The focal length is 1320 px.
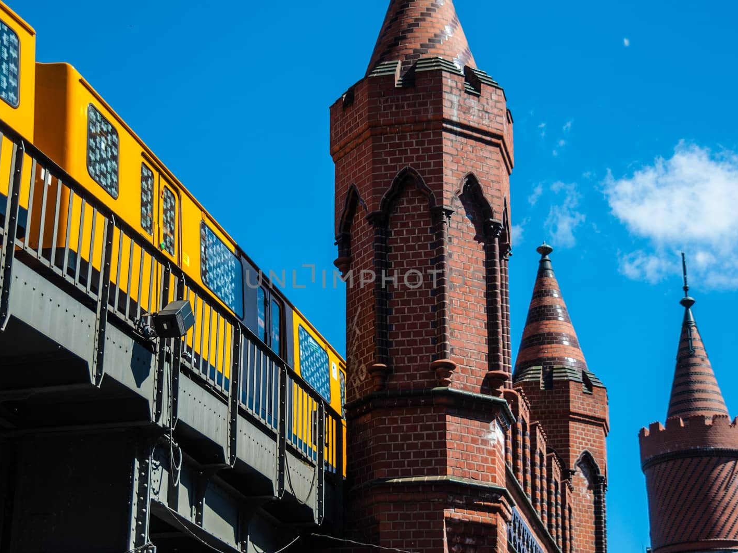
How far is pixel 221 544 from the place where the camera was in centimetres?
1339

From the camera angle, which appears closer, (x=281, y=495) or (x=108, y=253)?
(x=108, y=253)

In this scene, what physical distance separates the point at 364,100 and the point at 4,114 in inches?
288

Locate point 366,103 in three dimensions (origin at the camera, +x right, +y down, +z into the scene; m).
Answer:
(-0.03, -2.39, 18.22)

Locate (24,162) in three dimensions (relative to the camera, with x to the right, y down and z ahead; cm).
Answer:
(-280, -93, 1071)

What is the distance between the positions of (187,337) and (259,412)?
1.57 metres

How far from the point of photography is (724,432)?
4742 centimetres

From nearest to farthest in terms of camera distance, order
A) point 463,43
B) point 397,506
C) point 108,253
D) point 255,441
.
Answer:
point 108,253 < point 255,441 < point 397,506 < point 463,43

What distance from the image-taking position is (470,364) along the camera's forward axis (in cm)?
1726

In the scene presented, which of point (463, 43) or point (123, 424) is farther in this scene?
point (463, 43)

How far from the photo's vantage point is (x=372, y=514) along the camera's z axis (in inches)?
650

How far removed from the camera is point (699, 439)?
157 ft

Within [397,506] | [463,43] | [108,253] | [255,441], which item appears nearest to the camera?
[108,253]

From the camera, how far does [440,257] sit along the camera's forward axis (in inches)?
690

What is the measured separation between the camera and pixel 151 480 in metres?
11.2

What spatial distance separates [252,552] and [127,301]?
193 inches

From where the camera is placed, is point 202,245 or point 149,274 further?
point 202,245

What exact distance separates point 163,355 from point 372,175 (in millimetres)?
7332

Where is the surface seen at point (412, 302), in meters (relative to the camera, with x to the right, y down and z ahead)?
(0.58, 0.35, 17.47)

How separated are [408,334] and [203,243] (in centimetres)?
293

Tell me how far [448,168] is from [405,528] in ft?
16.1

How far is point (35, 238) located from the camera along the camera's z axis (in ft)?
40.1

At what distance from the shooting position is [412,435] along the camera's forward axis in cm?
1671
